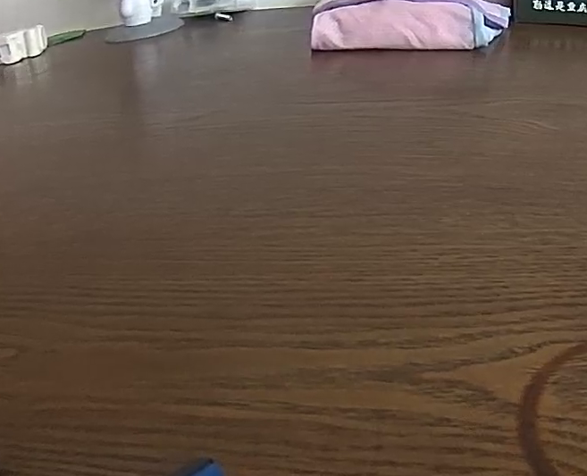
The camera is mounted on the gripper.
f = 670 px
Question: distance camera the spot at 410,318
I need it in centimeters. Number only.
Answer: 21.3

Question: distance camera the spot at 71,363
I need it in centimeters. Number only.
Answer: 21.8

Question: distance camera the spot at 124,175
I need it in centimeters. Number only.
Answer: 34.9

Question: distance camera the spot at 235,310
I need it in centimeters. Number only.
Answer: 23.0

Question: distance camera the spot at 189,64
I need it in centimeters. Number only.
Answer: 53.1

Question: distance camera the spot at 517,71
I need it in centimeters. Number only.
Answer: 43.0

